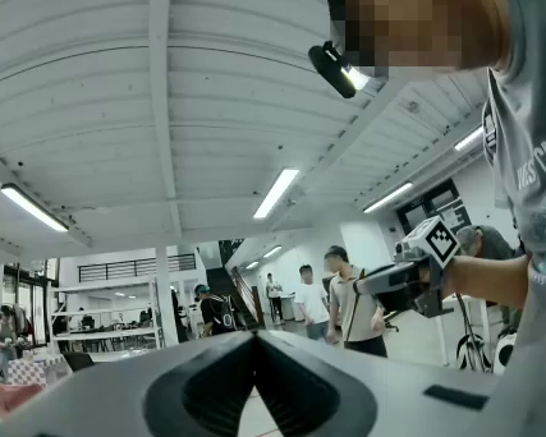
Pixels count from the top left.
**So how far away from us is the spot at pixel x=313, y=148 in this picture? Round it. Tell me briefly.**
The spot at pixel x=313, y=148 is at a depth of 238 centimetres.

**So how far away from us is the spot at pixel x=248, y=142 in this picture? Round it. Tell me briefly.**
The spot at pixel x=248, y=142 is at a depth of 200 centimetres.

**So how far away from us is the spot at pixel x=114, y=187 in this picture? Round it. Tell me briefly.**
The spot at pixel x=114, y=187 is at a depth of 190 centimetres.

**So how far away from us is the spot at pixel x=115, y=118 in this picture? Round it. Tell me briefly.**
The spot at pixel x=115, y=118 is at a depth of 122 centimetres.

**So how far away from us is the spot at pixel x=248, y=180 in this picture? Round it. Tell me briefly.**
The spot at pixel x=248, y=180 is at a depth of 267 centimetres.

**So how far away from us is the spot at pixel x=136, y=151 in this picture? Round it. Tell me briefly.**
The spot at pixel x=136, y=151 is at a depth of 161 centimetres.

